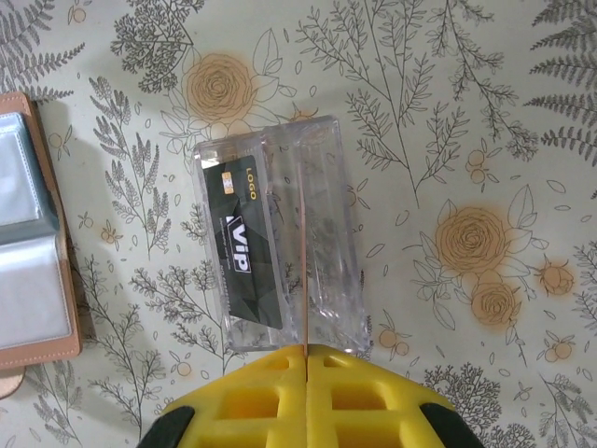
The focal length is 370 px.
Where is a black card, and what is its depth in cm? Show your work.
Position in the image: (235, 198)
Opposite edges: (228, 163), (256, 322)
Size in the image = √((256 − 228)² + (322 − 163)²) = 161 px
Actual size ≈ 8.4 cm
Depth = focal length × actual size / size in the image = 370 × 8.4 / 161 = 19.3 cm
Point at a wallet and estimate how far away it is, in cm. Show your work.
Position in the image: (38, 303)
Opposite edges: (40, 129), (40, 362)
Size in the image = 362 − 129 = 233 px
Actual size ≈ 14.0 cm
Depth = focal length × actual size / size in the image = 370 × 14.0 / 233 = 22.2 cm
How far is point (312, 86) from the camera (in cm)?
20.9
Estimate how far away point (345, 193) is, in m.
0.215
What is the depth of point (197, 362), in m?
0.230
